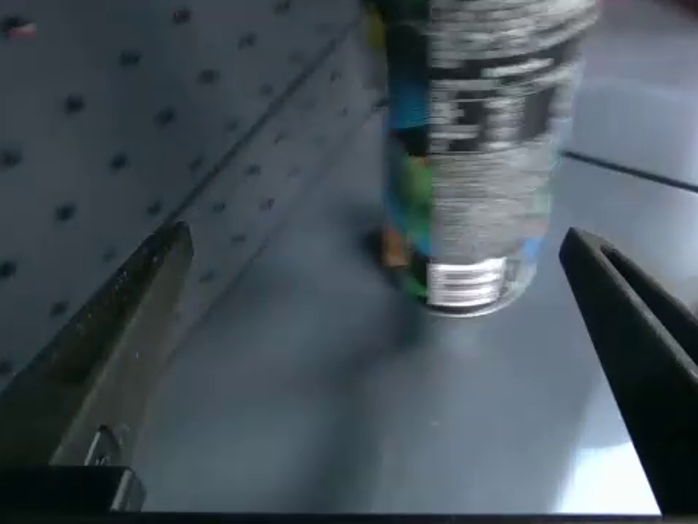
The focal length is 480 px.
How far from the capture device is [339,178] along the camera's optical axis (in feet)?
0.874

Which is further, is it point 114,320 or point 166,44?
point 166,44

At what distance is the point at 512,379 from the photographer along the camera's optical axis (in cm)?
19.5

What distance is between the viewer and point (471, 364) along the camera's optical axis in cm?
20.0

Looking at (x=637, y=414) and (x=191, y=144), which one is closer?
(x=637, y=414)

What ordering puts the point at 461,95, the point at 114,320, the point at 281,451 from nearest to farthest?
the point at 114,320 < the point at 461,95 < the point at 281,451

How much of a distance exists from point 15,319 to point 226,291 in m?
0.097

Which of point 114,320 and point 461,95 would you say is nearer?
point 114,320

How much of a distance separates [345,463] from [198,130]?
14.5 centimetres

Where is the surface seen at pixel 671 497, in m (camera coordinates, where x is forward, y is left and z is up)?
(0.086, -0.057, -0.042)

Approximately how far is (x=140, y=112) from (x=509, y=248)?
0.469 feet

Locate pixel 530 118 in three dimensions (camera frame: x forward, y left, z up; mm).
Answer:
(133, -50, 39)

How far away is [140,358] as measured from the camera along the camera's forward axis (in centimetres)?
9.4

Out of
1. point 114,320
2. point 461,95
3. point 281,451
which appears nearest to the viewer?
point 114,320

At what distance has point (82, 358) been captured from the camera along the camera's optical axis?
3.24 inches

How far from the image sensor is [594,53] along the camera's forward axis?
29.7cm

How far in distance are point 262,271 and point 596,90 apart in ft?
0.703

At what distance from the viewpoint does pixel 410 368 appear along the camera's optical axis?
0.203 meters

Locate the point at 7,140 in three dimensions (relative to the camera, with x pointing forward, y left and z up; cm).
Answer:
(13.5, 9.8, 3.5)

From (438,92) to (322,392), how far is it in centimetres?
13.0

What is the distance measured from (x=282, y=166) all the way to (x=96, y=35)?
0.112 metres

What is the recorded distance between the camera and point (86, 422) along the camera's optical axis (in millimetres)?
73

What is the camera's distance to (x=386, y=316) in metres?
0.217
